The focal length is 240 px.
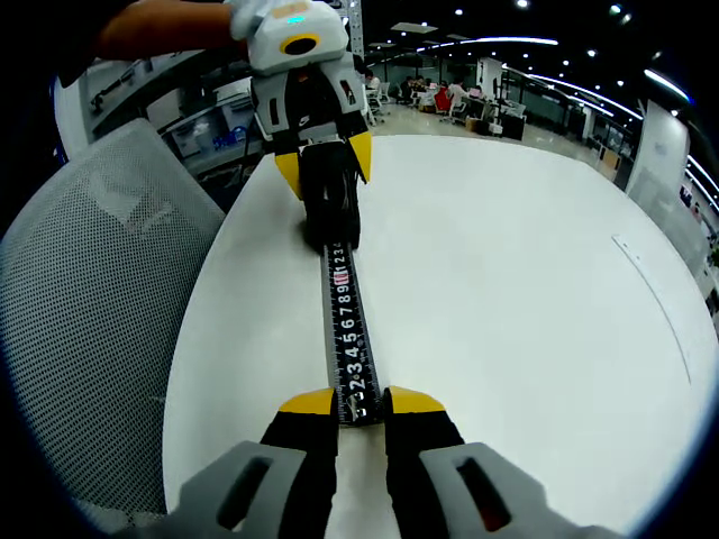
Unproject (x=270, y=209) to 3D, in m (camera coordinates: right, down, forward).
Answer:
(-0.120, -0.087, 0.278)

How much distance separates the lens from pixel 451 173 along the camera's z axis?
331 mm

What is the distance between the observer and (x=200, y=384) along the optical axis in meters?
0.13

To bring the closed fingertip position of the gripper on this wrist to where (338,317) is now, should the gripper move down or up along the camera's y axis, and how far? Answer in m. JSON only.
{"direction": "up", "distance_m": 0.036}

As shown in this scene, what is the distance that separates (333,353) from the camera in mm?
135

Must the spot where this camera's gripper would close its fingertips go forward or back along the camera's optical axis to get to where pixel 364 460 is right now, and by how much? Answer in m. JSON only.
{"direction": "back", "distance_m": 0.027}

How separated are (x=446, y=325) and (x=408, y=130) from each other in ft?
12.39

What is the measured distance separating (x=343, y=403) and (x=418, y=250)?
5.65 inches

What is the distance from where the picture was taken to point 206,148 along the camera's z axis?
852mm

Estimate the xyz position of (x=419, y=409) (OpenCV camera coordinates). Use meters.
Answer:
(0.021, 0.051, 0.079)

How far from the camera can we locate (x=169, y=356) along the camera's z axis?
15.6 centimetres

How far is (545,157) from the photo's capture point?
0.48 m

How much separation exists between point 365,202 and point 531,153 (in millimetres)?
594

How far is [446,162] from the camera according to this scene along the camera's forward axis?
0.37m

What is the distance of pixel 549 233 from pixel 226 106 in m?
1.37

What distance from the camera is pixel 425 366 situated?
0.444 ft

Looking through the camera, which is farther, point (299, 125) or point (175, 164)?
point (175, 164)

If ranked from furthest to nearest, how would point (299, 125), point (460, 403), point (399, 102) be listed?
point (399, 102) > point (299, 125) > point (460, 403)

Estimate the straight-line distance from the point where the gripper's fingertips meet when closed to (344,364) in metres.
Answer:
0.02

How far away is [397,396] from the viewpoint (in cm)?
9.0

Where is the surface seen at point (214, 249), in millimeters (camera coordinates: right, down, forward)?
(-171, -32, 230)

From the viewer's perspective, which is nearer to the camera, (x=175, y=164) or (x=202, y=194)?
(x=175, y=164)

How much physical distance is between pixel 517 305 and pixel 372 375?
0.13m

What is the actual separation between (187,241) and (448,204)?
31.6cm

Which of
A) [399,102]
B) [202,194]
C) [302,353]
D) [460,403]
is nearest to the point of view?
[460,403]

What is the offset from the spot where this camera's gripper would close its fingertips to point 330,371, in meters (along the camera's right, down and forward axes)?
(-0.025, -0.004, 0.012)
